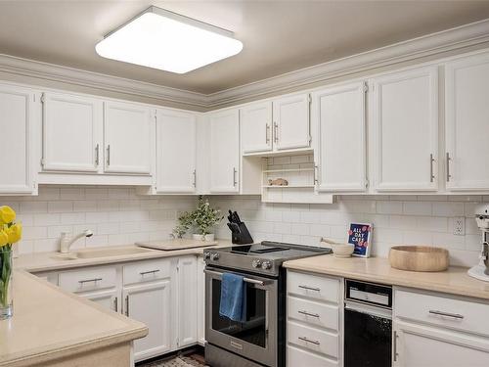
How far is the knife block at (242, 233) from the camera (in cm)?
406.6
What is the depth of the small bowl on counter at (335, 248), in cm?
320.1
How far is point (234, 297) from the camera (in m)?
3.234
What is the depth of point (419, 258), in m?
2.635
